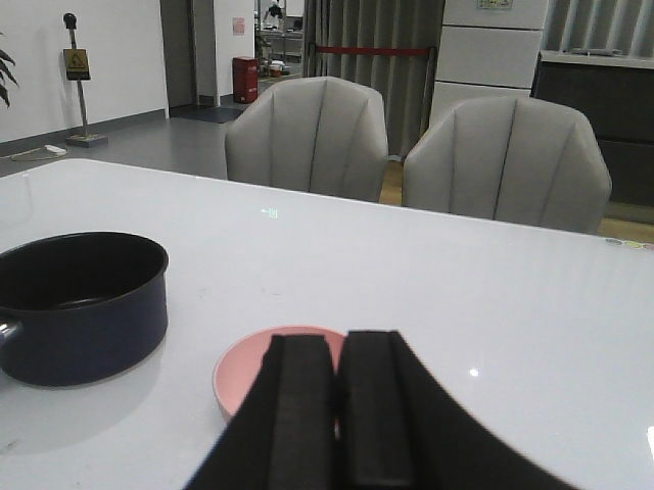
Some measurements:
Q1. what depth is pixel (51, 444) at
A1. approx. 40.5 cm

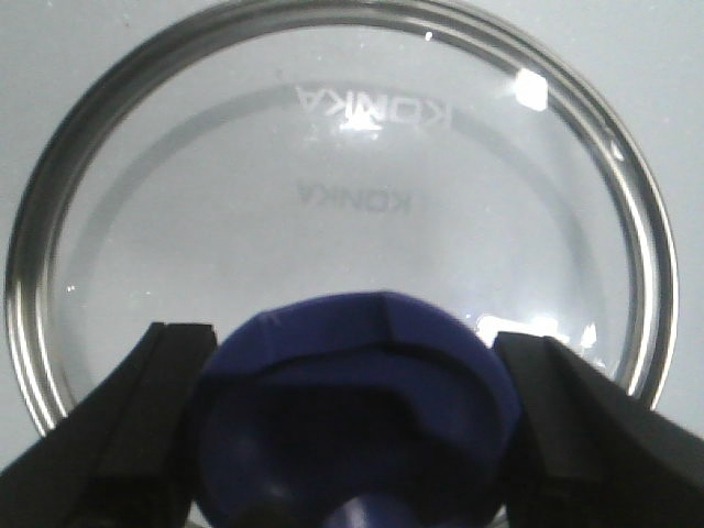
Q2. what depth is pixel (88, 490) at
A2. approx. 6.8 cm

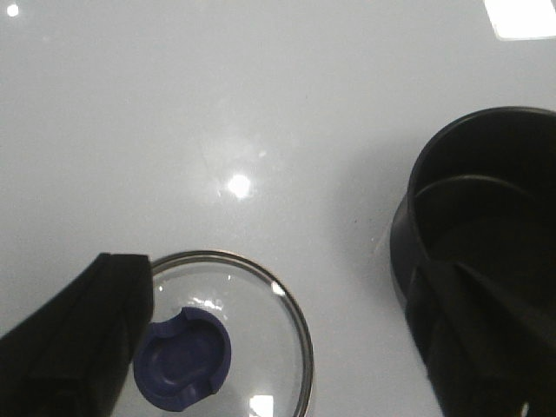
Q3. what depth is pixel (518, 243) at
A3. approx. 35.9 cm

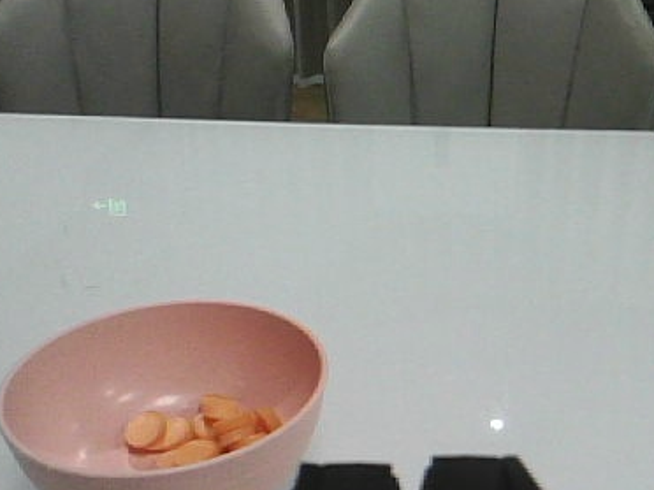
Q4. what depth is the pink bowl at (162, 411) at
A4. approx. 42.2 cm

